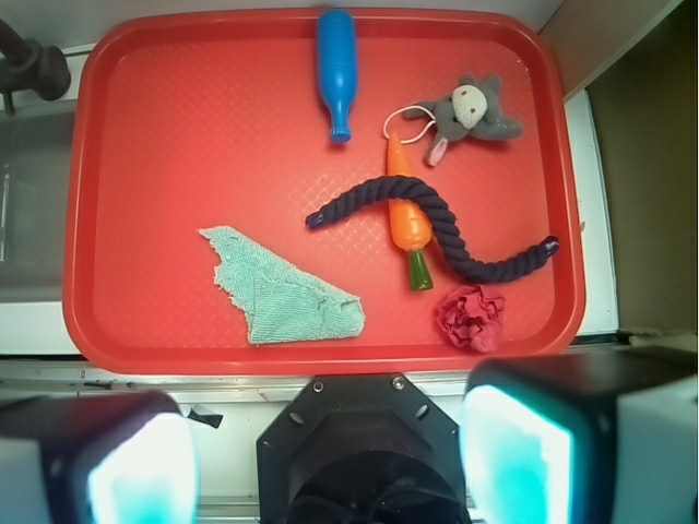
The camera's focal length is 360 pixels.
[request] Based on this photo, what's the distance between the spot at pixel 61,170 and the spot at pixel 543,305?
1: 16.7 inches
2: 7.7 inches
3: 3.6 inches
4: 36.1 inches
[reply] 1
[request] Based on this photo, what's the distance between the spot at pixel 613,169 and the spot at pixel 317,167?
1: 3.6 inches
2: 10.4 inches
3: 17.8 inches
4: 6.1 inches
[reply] 2
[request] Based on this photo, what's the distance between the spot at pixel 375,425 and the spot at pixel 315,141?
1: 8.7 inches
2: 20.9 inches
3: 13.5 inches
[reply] 1
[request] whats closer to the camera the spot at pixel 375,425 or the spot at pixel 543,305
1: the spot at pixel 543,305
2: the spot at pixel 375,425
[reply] 2
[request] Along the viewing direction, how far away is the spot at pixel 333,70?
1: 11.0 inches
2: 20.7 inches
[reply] 1
